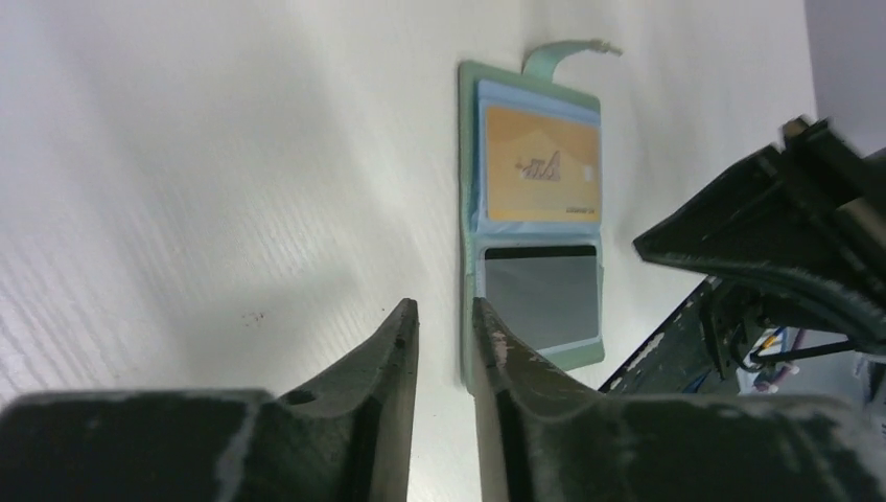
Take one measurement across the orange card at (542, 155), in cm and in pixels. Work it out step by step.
Real size: about 5.4 cm
Endpoints: (541, 221), (543, 116)
Apparent size = sqrt((543 - 541)^2 + (221 - 116)^2) = 105 px
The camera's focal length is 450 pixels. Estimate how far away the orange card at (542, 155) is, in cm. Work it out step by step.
Distance from the camera = focal length * real size / apparent size = 450 * 5.4 / 105 = 23.1 cm
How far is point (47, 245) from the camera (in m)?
0.128
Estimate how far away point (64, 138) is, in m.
0.130
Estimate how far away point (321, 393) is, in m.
0.076
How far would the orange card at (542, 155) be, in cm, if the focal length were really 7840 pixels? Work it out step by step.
Distance from the camera = focal length * real size / apparent size = 7840 * 5.4 / 105 = 403.2 cm
